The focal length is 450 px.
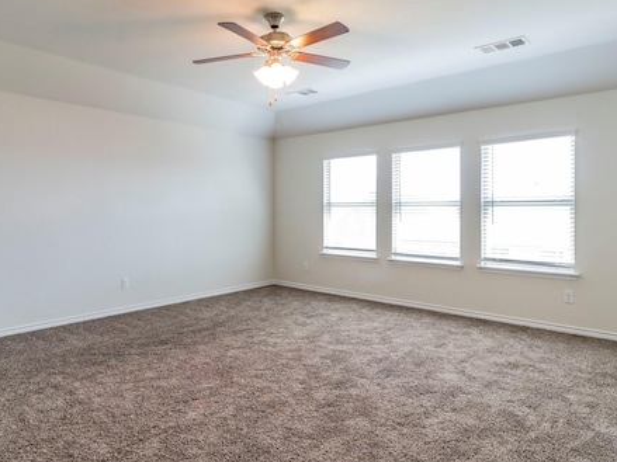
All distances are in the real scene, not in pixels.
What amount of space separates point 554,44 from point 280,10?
2.56 meters

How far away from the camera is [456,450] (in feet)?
8.26

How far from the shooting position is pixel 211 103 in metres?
5.76

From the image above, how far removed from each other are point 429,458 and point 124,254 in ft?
13.7

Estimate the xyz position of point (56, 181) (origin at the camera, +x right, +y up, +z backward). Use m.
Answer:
(-2.76, 0.54, -4.64)

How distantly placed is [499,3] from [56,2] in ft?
10.4

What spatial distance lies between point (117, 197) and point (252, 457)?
153 inches

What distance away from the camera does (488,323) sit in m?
5.23

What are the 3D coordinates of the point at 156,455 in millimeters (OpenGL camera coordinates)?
(-794, -1169, -2285)

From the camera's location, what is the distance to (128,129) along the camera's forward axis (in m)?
5.31

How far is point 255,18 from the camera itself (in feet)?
11.1

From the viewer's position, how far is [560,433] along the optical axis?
2762mm

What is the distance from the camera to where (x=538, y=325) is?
5102 mm

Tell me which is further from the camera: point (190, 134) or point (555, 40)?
point (190, 134)

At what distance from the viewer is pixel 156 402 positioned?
114 inches

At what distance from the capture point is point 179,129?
5903mm

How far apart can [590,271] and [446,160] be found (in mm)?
1914

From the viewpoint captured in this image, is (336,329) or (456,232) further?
(456,232)

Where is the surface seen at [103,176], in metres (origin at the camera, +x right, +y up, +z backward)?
(-2.44, 0.65, -5.07)

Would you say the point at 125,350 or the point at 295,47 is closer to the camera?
the point at 295,47

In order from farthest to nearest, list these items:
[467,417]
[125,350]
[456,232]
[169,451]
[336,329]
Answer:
1. [456,232]
2. [336,329]
3. [125,350]
4. [467,417]
5. [169,451]

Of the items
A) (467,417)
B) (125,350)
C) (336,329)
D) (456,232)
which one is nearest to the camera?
(467,417)

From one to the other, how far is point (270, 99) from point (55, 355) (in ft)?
13.0
